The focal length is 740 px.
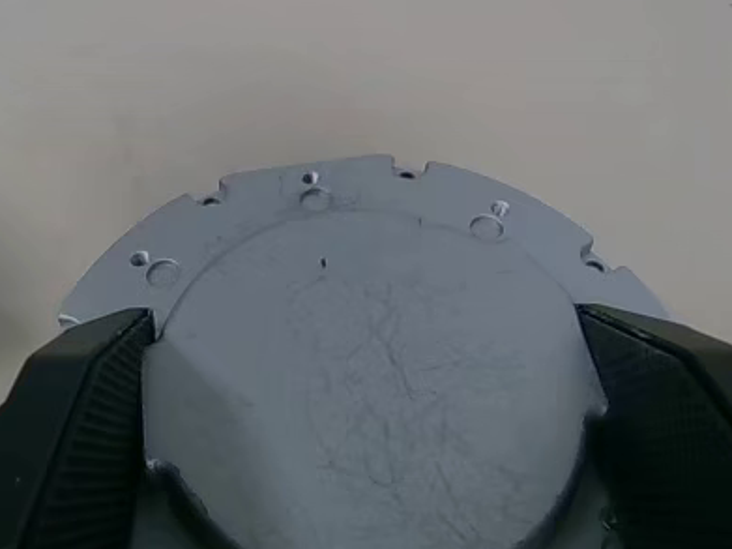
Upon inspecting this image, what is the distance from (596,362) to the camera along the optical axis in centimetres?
9.6

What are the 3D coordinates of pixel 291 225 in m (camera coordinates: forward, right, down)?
(0.104, -0.011, -0.007)

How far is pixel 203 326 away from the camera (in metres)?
0.093

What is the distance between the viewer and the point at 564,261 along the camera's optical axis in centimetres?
11.1

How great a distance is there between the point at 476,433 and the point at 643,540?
0.066ft

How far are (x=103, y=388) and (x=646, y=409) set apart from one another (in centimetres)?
5.8

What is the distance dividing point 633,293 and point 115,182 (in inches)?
4.78

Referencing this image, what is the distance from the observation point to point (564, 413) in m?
0.092

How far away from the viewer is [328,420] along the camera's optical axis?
0.088 m

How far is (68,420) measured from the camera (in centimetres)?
6.6

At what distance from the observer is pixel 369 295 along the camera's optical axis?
0.323 ft

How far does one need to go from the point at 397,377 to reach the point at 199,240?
0.115 feet

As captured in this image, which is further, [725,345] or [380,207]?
[380,207]

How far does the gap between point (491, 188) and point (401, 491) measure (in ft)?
0.174

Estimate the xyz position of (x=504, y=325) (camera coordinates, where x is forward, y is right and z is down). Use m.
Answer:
(0.098, 0.017, 0.006)

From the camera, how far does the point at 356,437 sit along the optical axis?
0.087 m

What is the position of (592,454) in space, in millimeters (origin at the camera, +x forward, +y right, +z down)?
(93, 27, 21)

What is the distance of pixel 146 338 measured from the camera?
92mm

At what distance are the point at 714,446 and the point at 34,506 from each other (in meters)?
0.060
